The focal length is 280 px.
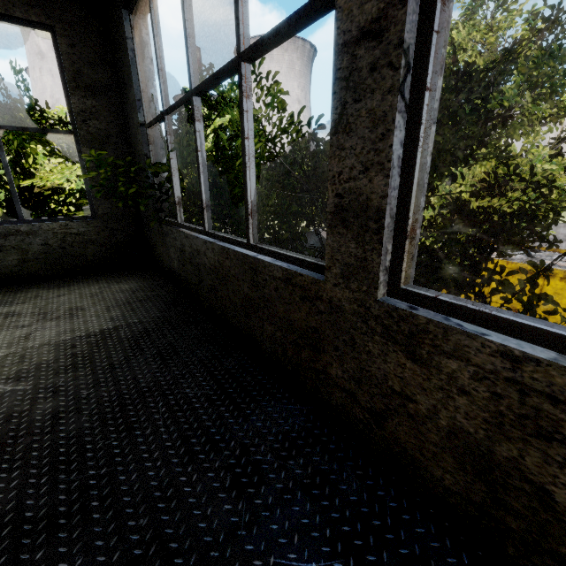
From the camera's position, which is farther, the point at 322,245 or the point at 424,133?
the point at 322,245

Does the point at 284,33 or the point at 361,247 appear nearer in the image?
the point at 361,247

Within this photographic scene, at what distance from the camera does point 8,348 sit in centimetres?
267

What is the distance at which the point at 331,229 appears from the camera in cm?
145

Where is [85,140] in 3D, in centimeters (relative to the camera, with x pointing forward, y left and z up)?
(444, 310, 224)

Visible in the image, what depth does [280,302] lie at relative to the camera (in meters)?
1.98

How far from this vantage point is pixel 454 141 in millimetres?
4203

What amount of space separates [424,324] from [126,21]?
5.02m

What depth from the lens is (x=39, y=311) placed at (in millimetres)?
3451

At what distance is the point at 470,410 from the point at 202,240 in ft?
8.57

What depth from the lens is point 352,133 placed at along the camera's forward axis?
124 cm

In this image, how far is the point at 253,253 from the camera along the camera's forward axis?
2.24 metres

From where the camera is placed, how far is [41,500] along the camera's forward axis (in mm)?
1358

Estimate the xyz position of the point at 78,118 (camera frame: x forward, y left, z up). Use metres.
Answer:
(4.32, 3.13, 2.52)

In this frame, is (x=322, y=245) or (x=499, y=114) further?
(x=322, y=245)

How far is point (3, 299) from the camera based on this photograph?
3852 mm

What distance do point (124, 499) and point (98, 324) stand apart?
7.37ft

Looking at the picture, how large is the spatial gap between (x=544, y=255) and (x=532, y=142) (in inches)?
415

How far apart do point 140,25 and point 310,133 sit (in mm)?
2965

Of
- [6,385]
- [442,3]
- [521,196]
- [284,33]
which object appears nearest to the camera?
[442,3]

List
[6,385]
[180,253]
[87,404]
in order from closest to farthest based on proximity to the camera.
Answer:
[87,404]
[6,385]
[180,253]

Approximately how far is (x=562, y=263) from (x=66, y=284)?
16682 millimetres

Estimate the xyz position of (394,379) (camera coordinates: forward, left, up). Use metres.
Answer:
(1.32, -0.52, -0.45)
